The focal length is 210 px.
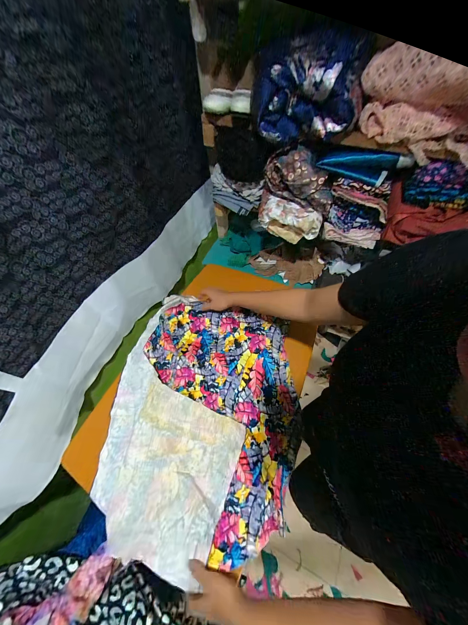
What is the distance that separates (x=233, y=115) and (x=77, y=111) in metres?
0.400

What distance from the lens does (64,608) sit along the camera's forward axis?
1.419 ft

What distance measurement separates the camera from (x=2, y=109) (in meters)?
0.331

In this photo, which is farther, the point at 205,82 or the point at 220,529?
the point at 205,82

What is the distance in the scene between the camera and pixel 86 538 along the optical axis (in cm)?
57.1

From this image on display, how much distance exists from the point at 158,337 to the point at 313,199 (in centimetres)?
64.1

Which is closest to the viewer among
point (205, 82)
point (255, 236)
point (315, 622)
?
point (315, 622)

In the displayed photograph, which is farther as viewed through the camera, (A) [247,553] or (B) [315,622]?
(A) [247,553]

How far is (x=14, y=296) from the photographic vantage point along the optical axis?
1.359 ft

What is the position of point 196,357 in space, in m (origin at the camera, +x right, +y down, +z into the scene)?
(-0.100, 0.120, 0.563)

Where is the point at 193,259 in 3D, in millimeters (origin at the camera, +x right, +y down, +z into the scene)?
(-203, -265, 1071)

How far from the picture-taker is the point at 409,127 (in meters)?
0.498

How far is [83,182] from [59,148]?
0.067m

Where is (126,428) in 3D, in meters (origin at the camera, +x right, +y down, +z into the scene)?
(-0.274, 0.294, 0.539)

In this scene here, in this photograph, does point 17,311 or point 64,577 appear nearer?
point 17,311

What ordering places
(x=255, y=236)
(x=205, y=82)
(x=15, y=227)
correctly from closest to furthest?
1. (x=15, y=227)
2. (x=205, y=82)
3. (x=255, y=236)

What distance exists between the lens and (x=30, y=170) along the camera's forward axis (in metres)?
0.386

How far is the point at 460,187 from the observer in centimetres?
54.0

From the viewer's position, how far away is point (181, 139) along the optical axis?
2.214 feet

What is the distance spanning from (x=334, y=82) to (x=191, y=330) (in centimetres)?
69.8

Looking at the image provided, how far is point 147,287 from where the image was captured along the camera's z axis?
756 mm

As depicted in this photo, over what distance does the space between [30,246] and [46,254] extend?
0.033m

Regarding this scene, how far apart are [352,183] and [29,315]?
89.1 cm
